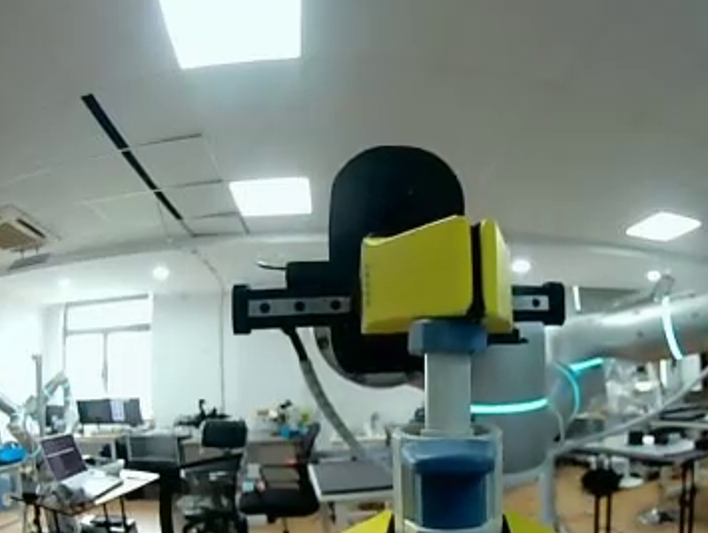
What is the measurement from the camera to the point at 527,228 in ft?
13.14

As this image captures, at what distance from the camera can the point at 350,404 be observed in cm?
502.5

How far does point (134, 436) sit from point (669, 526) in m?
5.63

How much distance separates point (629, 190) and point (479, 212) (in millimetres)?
1347

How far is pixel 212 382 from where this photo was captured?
498.9 cm

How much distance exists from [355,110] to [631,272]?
15.369ft

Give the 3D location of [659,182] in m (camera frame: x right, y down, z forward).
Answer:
(2.362, -0.814, 2.737)

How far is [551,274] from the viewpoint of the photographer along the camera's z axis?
17.195ft

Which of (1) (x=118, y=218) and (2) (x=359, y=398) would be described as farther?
(2) (x=359, y=398)

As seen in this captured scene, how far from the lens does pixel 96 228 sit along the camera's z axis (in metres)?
3.37

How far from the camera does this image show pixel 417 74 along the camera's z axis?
201.0 centimetres

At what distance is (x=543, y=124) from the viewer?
7.640 ft

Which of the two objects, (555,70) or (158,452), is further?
(158,452)

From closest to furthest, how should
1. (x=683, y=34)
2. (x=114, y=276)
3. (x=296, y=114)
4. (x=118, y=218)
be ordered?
(x=683, y=34) → (x=296, y=114) → (x=118, y=218) → (x=114, y=276)

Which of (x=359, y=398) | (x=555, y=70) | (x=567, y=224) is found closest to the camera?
(x=555, y=70)

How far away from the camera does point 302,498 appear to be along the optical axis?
7.432 feet

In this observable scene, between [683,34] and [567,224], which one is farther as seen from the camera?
[567,224]

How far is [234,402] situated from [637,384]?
5086mm

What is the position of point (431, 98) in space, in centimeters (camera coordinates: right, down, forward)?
(38.0, -94.0, 219.6)

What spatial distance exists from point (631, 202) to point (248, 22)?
3307 mm

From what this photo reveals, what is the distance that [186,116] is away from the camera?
2190 mm

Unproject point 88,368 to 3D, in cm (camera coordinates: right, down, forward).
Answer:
(-383.6, 115.3, 504.8)

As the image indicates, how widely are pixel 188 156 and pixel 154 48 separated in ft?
3.29
